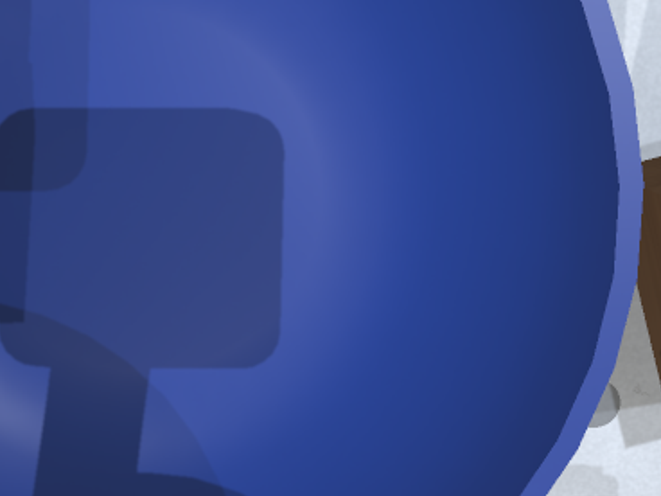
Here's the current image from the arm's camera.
[request] The surface at 212,248 is how far from the camera, in cm?
[reply] 16.4 cm
[request] i need the depth for the bowl @ 108,229
Answer in cm.
[reply] 16.4 cm
[request] Can you estimate how far the bowl @ 108,229 is from the surface at 212,248, in cm?
[reply] 1.6 cm
[request] So how far away from us is the surface at 51,277 in this picture, in cm?
[reply] 16.5 cm
[request] I'm wondering how far the surface at 44,419 is from the surface at 51,277. Answer in cm.
[reply] 2.3 cm
[request] Let me know the depth of the surface at 167,42. Answer in cm.
[reply] 15.8 cm
